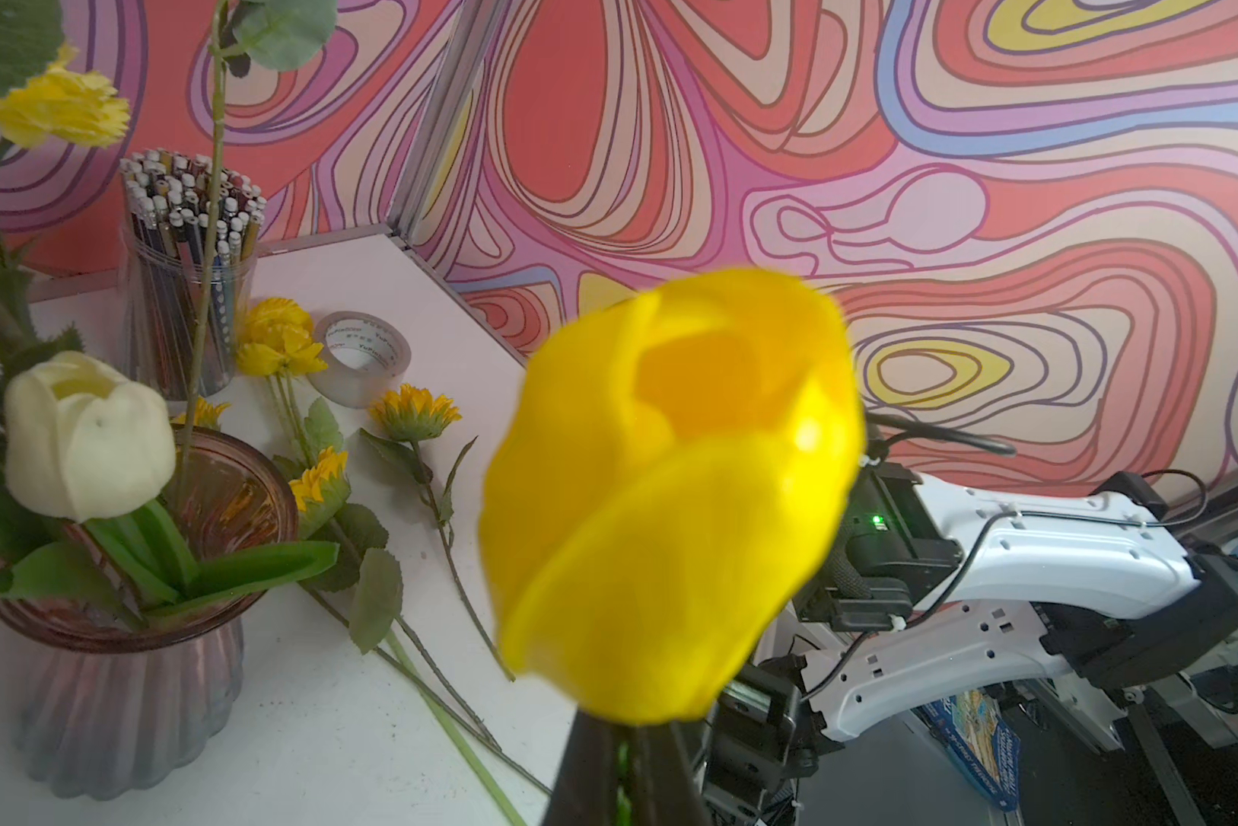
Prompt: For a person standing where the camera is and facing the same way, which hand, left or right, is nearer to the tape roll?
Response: Left

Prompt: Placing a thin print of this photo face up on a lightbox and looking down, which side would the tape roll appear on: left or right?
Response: Left

